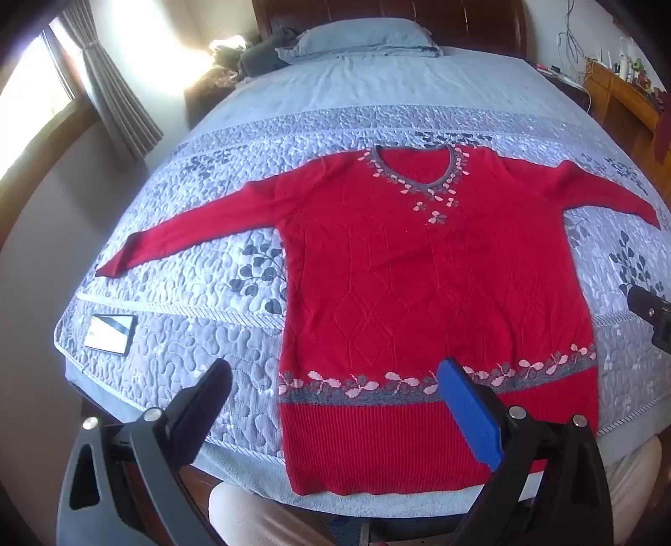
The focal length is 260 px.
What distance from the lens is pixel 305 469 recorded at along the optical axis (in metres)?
0.214

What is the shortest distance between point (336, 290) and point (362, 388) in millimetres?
120

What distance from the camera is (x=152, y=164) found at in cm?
107.8

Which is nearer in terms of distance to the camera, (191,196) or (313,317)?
(313,317)

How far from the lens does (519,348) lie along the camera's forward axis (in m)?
0.233

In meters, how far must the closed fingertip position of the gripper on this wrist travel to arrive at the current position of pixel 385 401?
0.139

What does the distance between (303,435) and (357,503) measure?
4.04 inches

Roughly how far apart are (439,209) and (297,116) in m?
0.537

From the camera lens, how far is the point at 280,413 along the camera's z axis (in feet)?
0.780

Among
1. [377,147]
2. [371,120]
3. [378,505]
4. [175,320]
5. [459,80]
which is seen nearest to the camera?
[378,505]

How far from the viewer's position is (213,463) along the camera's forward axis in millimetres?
233

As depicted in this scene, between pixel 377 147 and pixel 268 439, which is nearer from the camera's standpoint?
pixel 268 439

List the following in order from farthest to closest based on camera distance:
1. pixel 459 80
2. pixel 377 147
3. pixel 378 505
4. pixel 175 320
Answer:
pixel 459 80 → pixel 377 147 → pixel 175 320 → pixel 378 505

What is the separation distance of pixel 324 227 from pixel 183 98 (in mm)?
1777

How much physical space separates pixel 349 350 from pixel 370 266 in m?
0.110

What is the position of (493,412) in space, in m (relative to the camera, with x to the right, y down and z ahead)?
(0.052, 0.042, 0.066)

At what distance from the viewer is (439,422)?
213 millimetres

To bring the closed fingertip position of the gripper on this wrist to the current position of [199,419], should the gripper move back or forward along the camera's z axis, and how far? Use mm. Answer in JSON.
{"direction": "back", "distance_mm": 56}

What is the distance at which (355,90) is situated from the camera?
26.99 inches

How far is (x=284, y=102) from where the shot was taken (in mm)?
713

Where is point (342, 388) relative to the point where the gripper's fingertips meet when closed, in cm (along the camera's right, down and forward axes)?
(0.8, 6.9, 11.6)

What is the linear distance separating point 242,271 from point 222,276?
0.104 ft

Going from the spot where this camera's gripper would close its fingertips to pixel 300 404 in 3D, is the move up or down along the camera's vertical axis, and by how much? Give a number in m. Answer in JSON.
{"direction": "down", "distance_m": 0.086}

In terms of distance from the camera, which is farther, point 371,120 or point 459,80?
point 459,80

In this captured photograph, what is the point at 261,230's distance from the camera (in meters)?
0.392

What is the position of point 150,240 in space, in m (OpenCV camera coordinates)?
(-0.387, -0.095, 0.433)

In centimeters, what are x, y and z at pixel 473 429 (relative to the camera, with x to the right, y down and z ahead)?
(5.0, 5.1, 7.3)
